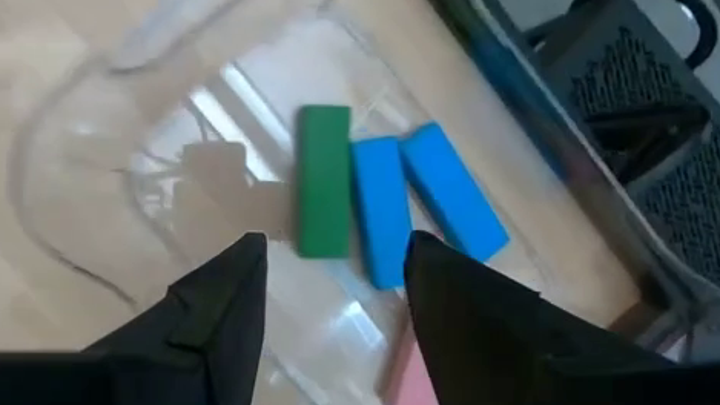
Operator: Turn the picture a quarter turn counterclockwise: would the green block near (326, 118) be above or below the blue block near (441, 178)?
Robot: below
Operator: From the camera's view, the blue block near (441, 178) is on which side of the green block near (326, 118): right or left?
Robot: right
